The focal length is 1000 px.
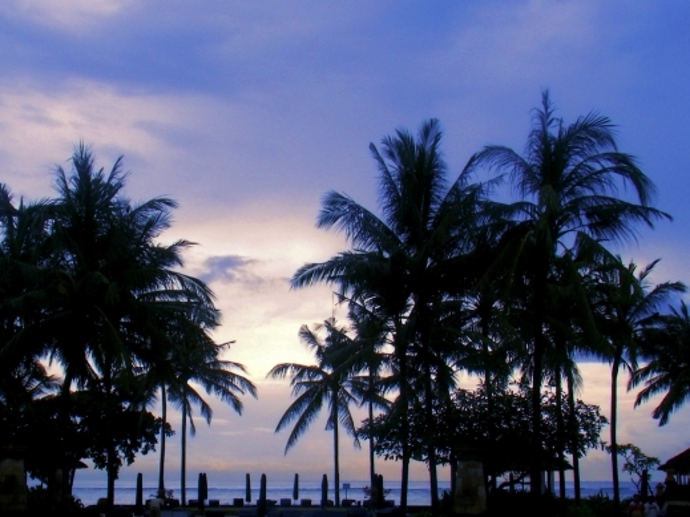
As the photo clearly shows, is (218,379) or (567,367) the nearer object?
(567,367)

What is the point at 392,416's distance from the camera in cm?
2465

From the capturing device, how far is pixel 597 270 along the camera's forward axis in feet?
83.0

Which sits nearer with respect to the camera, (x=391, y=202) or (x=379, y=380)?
(x=391, y=202)

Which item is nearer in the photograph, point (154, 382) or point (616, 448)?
point (154, 382)

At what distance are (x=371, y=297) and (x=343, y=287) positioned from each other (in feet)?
2.48

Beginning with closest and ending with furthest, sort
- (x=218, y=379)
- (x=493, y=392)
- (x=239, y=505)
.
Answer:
(x=493, y=392), (x=239, y=505), (x=218, y=379)

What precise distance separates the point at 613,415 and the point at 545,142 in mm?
14431

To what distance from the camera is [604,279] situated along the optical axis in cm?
2540

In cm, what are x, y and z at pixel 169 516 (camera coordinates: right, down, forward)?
(-447, 657, 2483)

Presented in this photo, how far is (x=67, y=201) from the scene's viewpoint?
82.6 ft

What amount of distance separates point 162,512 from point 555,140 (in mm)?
13403

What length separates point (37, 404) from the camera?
24.1 m

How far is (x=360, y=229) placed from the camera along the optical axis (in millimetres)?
24977

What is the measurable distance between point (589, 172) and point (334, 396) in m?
17.2

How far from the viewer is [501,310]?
23.9 m

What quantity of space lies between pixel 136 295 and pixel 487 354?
29.6 feet

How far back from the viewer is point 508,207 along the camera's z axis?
23.4 m

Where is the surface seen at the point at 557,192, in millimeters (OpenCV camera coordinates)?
(4945, -1524, 23690)

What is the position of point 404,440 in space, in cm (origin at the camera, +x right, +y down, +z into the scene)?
(146, 447, 2425)

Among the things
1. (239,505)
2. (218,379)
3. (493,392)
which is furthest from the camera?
(218,379)

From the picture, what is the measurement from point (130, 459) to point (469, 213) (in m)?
10.4

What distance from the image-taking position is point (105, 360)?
24216 mm
